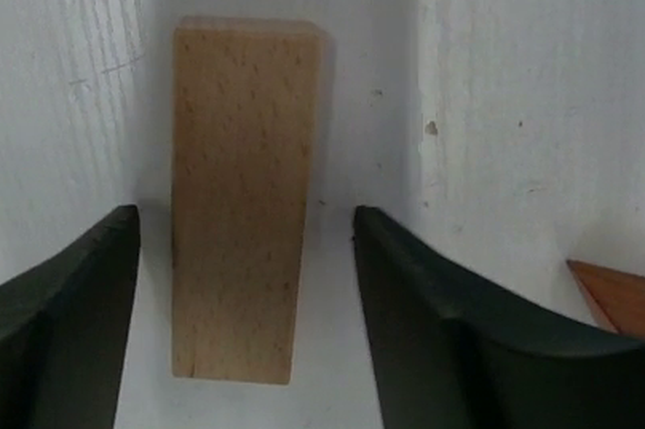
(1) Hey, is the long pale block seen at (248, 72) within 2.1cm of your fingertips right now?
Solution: no
